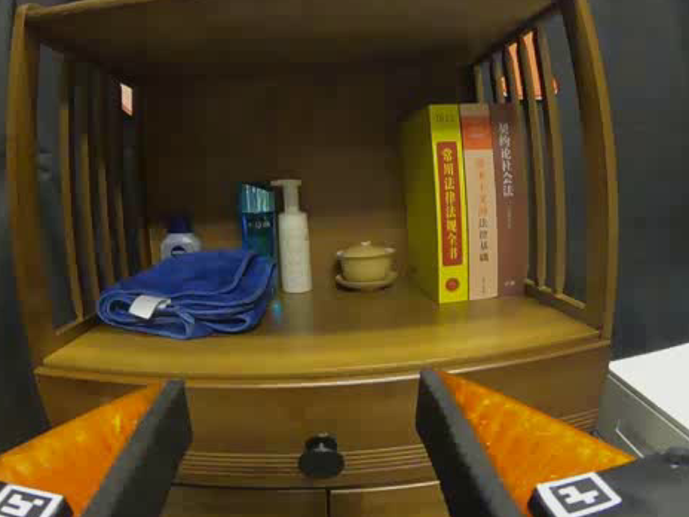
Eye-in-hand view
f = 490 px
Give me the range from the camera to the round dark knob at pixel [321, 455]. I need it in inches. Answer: 15.1 inches.
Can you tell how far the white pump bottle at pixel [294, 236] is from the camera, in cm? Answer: 72.8 centimetres.
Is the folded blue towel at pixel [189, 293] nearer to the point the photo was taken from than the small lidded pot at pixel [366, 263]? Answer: Yes.
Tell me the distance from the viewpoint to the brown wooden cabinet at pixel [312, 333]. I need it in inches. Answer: 20.9 inches.
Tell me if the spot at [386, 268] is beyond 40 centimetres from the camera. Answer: Yes.
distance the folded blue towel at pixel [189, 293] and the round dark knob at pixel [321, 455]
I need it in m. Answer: 0.259 metres.
